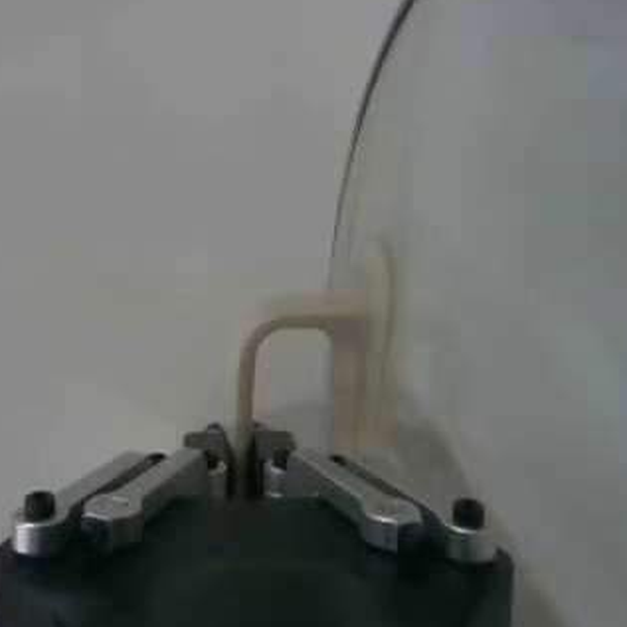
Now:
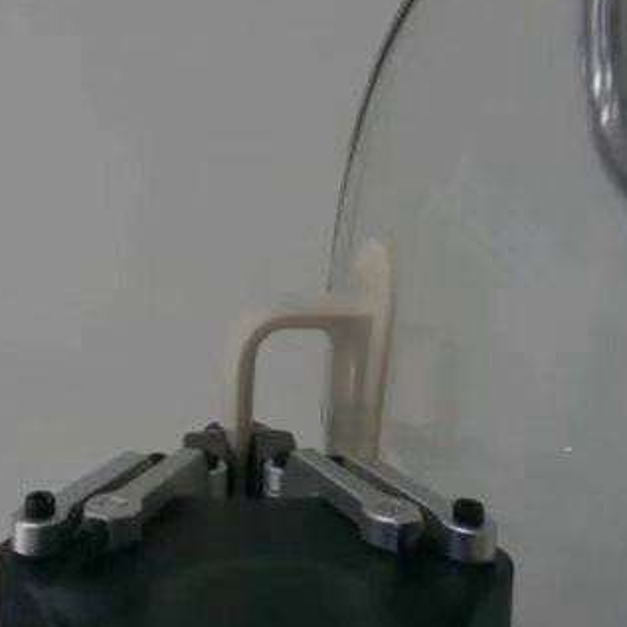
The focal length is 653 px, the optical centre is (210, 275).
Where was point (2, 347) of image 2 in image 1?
out of view
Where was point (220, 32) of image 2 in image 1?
out of view
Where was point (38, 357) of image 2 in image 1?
out of view
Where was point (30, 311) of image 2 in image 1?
out of view
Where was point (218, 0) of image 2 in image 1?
out of view
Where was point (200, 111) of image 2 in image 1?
out of view
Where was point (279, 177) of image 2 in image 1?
out of view
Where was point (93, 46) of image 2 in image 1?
out of view
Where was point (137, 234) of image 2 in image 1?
out of view
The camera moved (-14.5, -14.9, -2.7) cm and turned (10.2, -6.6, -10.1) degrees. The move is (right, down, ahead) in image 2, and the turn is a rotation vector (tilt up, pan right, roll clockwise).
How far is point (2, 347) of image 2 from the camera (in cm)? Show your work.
Match in image 1: out of view, so can't triangulate
Depth by eye ≈ 57.4 cm
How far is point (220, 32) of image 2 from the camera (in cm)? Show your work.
Match in image 1: out of view, so can't triangulate
Depth by eye ≈ 50.4 cm
